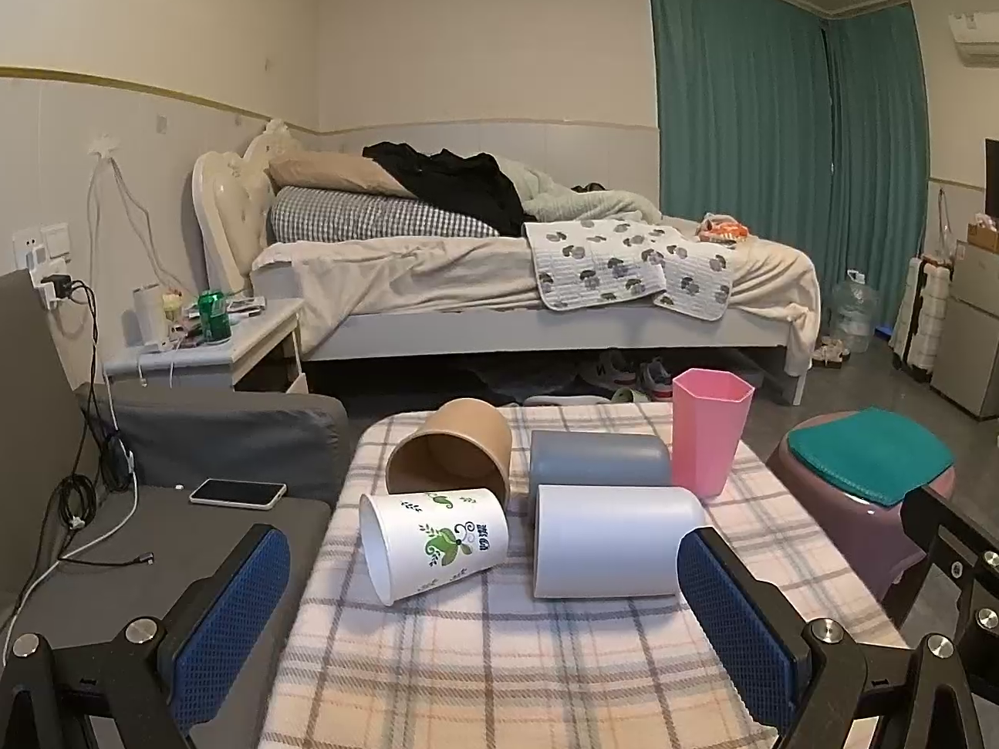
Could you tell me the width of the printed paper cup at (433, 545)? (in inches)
2.2 in
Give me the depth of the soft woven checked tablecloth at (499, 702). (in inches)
8.4 in
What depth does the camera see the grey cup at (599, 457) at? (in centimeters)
31.6 cm
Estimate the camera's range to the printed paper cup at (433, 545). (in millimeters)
262 mm
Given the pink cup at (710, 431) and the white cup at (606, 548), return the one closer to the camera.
the white cup
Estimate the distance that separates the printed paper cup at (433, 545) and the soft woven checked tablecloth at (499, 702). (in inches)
3.8 in
